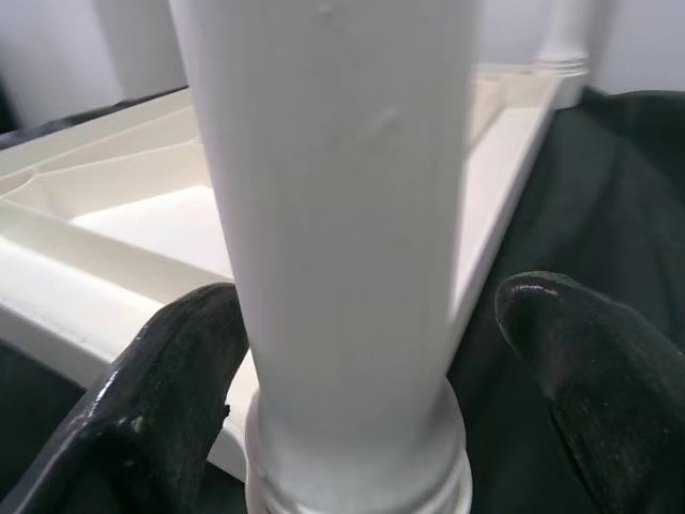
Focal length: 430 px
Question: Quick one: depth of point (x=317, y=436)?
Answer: Approx. 7.8 centimetres.

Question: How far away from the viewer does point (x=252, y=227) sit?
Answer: Approx. 6.2 centimetres.

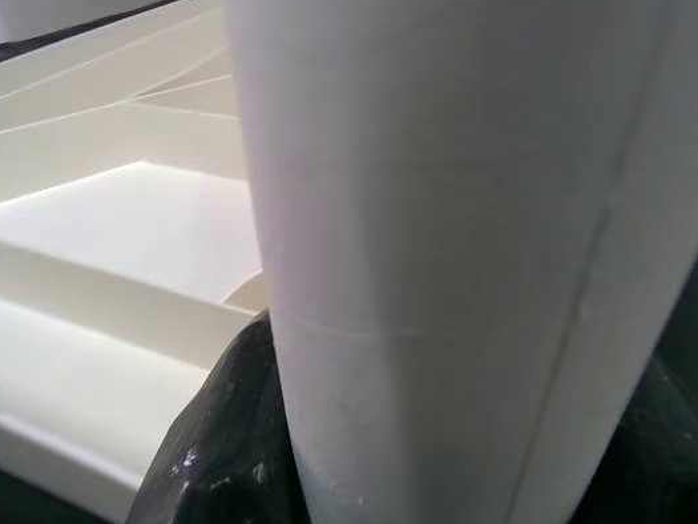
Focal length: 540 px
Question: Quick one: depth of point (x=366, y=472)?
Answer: Approx. 5.6 centimetres.

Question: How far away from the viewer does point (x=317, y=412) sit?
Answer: Approx. 5.7 centimetres.

